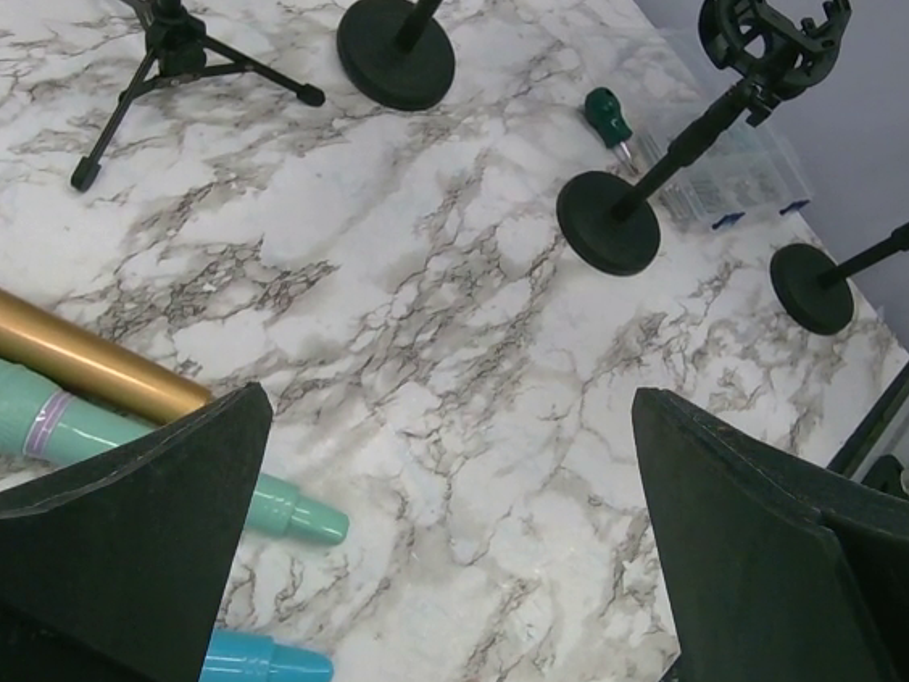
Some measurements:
If the goal is to get the gold microphone farther from the photo's vertical midline, should I tap its left or right side? -> right
When the gripper slides sideways to push the gold microphone, which side of the gripper leads, right or left, from the camera's view? -> left
Compared with the left side of the image, does the right side show less or more of the tripod stand at pixel (178, 41)? -> less
